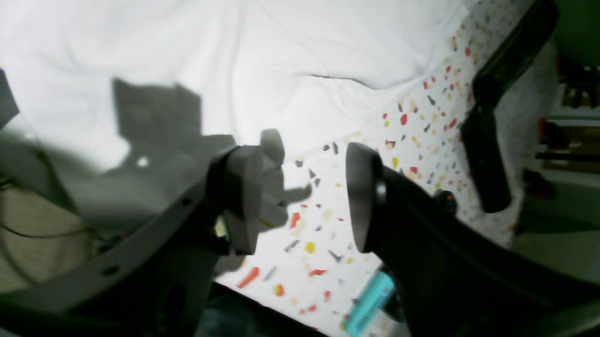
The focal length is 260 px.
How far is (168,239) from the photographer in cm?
6.4

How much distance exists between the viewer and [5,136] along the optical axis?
0.379ft

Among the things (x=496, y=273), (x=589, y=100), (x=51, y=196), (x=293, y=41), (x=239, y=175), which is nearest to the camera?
(x=496, y=273)

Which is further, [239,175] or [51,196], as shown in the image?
[51,196]

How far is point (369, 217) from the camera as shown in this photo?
85 mm

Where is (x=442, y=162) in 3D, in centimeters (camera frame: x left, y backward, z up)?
(-19.9, -36.0, 0.9)

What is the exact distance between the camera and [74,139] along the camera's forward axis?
127mm

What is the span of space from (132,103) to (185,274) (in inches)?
4.38

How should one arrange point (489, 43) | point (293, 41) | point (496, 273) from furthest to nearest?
point (489, 43) → point (293, 41) → point (496, 273)

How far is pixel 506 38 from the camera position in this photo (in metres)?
0.415

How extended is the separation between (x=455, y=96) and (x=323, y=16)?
9.89 inches

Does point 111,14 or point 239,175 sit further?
point 111,14

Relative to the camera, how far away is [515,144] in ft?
1.626

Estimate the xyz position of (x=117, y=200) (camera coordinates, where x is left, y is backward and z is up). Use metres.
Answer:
(0.101, -0.141, -0.017)

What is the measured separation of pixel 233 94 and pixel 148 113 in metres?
0.052

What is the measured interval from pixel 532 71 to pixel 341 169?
1.757 feet

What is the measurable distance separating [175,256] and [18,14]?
0.456 feet

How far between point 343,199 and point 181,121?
0.150 meters

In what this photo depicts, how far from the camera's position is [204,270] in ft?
0.268

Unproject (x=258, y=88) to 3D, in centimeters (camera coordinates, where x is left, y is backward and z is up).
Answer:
(2.9, -17.9, 5.6)

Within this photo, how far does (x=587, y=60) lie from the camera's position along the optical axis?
60.8cm

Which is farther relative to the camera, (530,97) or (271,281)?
(530,97)

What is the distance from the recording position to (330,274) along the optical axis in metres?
0.237
